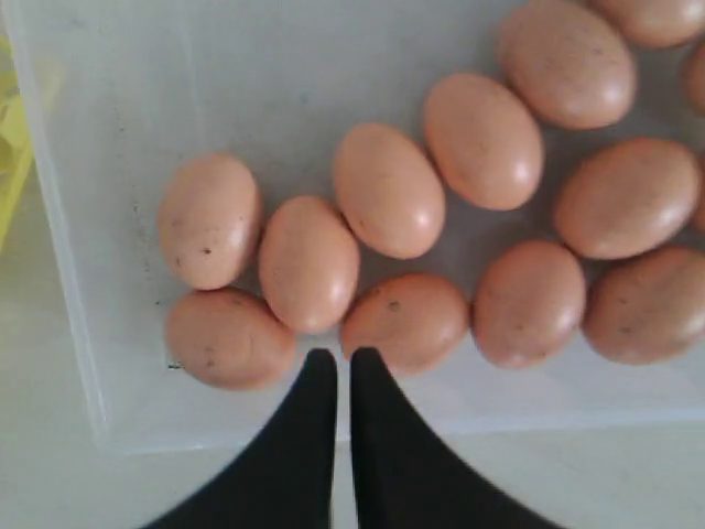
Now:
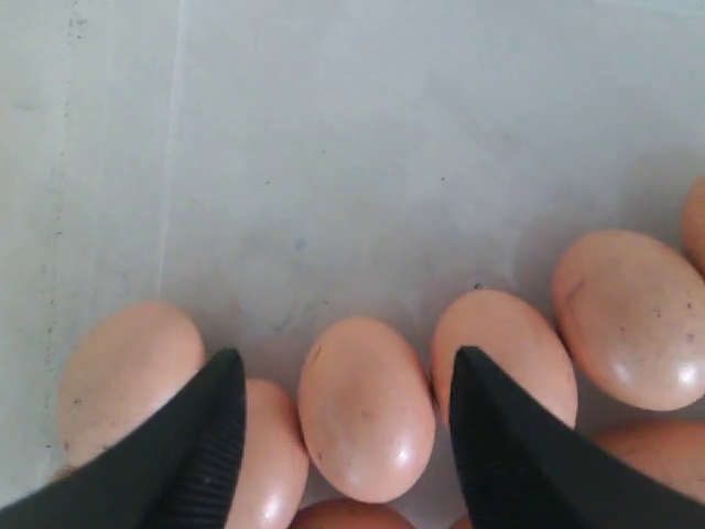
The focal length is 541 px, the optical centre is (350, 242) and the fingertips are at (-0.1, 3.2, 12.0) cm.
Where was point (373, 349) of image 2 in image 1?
[380, 139]
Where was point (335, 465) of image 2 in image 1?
[375, 234]
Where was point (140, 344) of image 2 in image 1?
[210, 176]
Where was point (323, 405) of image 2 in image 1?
[354, 191]
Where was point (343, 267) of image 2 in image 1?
[342, 107]
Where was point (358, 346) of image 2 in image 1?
[368, 139]
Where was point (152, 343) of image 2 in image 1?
[218, 175]
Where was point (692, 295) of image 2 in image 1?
[585, 22]
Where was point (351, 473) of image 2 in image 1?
[389, 237]
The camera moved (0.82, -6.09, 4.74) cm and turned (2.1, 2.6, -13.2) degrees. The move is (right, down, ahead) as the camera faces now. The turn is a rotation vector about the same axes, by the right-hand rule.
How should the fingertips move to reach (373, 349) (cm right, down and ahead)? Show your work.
Match in image 1: (380, 139)
Lens distortion: small
With the camera's turn undone = (380, 139) rotated by (-2.1, -2.6, 13.2) degrees = (376, 166)
Shift in y = 166 - 349 = -183 px
Pixels from centre = 166 - 242 = -76 px
Depth = (focal length · move down - pixels from centre · move ahead) / shift = (541 · (-6.09) - (-76) · 4.74) / (-183) = (-3294.69 - (-360.24)) / (-183) = -2934.45 / (-183) = 16.0 cm
Right of the camera = (x - centre x) · depth / focal length = (373 - 350) · 16.0 / 541 = 0.7 cm
Down from the camera = (y - centre y) · depth / focal length = (349 - 242) · 16.0 / 541 = 3.2 cm
From the fingertips = (right, down, depth) - fingertips = (0.7, 3.2, 16.0) - (-0.1, 3.2, 12.0) = (0.8, 0.0, 4.0) cm
Between the fingers? no
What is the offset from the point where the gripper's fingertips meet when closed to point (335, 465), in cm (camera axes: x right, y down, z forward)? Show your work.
Match in image 1: (375, 234)
Lens distortion: small
With the camera's turn undone = (375, 234) rotated by (-2.1, -2.6, 13.2) degrees = (350, 257)
Shift in y = 257 - 465 = -208 px
Pixels from centre = 257 - 242 = 15 px
Depth = (focal length · move down - pixels from centre · move ahead) / shift = (541 · (-6.09) - 15 · 4.74) / (-208) = (-3294.69 - 71.1) / (-208) = -3365.79 / (-208) = 16.2 cm
Right of the camera = (x - centre x) · depth / focal length = (335 - 350) · 16.2 / 541 = -0.4 cm
Down from the camera = (y - centre y) · depth / focal length = (465 - 242) · 16.2 / 541 = 6.7 cm
From the fingertips = (right, down, depth) - fingertips = (-0.4, 6.7, 16.2) - (-0.1, 3.2, 12.0) = (-0.3, 3.5, 4.2) cm
Between the fingers? no
